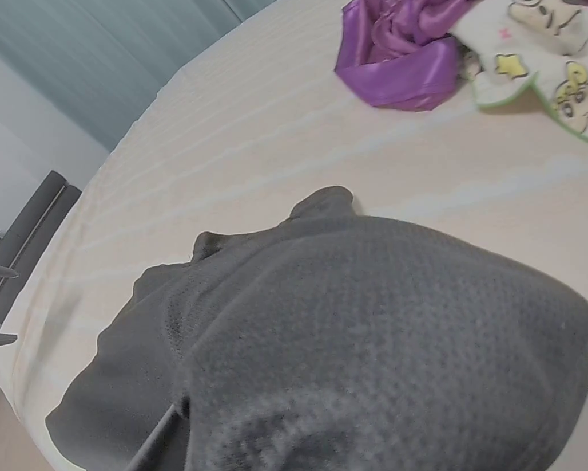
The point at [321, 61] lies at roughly 37.6 centimetres from the camera.
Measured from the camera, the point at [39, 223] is 161.0 centimetres away.
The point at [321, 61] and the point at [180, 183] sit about 25.6 centimetres from each other.
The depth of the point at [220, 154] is 36.5 centimetres.
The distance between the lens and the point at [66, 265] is 47.3 centimetres.
